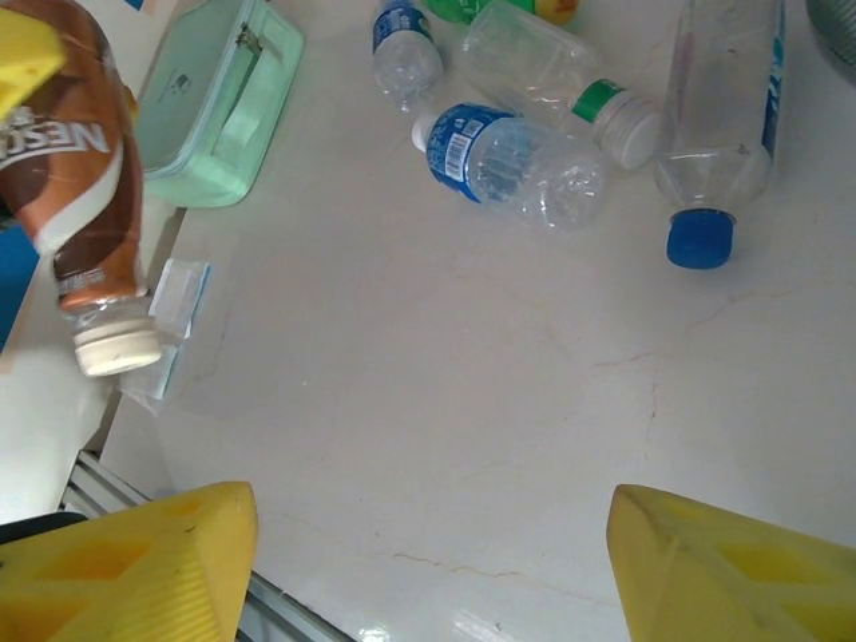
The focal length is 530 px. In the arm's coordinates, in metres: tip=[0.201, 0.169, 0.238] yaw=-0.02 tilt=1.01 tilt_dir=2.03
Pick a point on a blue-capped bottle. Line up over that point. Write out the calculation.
Blue-capped bottle: at (722, 121)
Where the gripper would land: (694, 525)
Error right in the image ≈ 0.055 m
Error up in the image ≈ 0.191 m
Image right, in the arm's axes = (cos(yaw), sin(yaw)) = (cos(-0.02), sin(-0.02)) = (1.000, -0.020)
Image up, in the arm's axes = (-sin(yaw), cos(yaw)) = (0.020, 1.000)
Move = error right × image right + error up × image up = 0.055 × (1.000, -0.020) + 0.191 × (0.020, 1.000) = (0.059, 0.190) m
New position = tip + move = (0.201, 0.169) + (0.059, 0.190) = (0.260, 0.359) m
Distance to move = √(0.059² + 0.190²) = 0.199 m
Lined up before the move (within 0.02 m)? 0.199 ≥ 0.02, so no
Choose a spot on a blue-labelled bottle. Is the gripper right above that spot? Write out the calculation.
Blue-labelled bottle: at (498, 159)
Where the gripper would land: (694, 525)
Error right in the image ≈ -0.068 m
Error up in the image ≈ 0.219 m
Image right, in the arm's axes = (cos(yaw), sin(yaw)) = (cos(-0.02), sin(-0.02)) = (1.000, -0.020)
Image up, in the arm's axes = (-sin(yaw), cos(yaw)) = (0.020, 1.000)
Move = error right × image right + error up × image up = -0.068 × (1.000, -0.020) + 0.219 × (0.020, 1.000) = (-0.064, 0.220) m
New position = tip + move = (0.201, 0.169) + (-0.064, 0.220) = (0.137, 0.389) m
Distance to move = √((-0.064)² + 0.220²) = 0.229 m
Lined up (within 0.02 m)? 0.229 ≥ 0.02, so no
